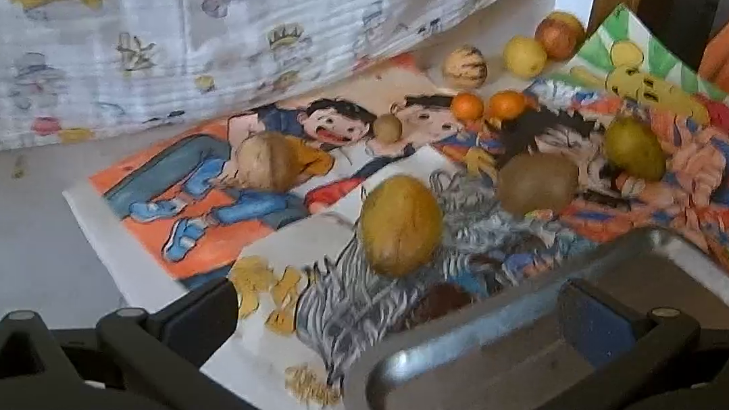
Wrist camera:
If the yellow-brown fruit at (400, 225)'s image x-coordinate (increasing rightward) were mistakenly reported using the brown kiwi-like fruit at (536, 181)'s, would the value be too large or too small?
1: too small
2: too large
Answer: 2: too large
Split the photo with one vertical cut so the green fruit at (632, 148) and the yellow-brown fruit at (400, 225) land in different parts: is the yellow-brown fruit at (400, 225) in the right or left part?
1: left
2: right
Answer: 1: left
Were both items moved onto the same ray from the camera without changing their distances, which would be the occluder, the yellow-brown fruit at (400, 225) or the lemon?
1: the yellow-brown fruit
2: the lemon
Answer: 1: the yellow-brown fruit
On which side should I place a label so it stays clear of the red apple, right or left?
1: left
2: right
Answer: 1: left
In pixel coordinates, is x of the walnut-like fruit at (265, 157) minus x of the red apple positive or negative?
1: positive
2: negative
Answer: 2: negative
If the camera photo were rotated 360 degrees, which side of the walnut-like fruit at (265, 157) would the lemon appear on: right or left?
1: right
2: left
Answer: 1: right
